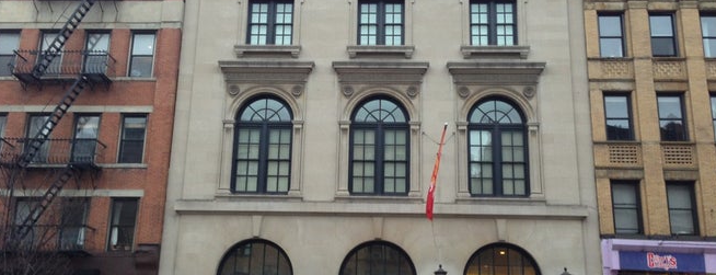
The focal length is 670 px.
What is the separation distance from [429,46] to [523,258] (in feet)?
26.7

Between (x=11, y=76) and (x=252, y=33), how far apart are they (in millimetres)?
8970

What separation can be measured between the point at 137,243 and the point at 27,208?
4.11 meters

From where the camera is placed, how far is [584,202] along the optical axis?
73.8 feet

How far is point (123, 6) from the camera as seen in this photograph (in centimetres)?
2547

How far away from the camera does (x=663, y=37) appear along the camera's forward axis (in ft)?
79.5

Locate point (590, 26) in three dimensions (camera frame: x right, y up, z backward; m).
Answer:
(8.37, 3.98, -24.24)

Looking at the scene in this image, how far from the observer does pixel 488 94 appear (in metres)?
23.9

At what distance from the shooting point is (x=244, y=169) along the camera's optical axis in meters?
23.7

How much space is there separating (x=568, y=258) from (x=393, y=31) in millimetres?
10072

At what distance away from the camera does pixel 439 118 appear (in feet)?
77.3

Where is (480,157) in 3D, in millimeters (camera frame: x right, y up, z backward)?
(4240, -685, -23384)

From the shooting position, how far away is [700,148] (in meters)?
22.6

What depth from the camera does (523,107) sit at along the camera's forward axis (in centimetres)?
2367

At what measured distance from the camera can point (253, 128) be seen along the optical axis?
79.1ft

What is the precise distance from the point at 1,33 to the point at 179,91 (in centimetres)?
749

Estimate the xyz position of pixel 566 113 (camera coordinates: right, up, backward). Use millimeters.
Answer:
(7264, 839, -23453)

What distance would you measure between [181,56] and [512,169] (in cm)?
1264
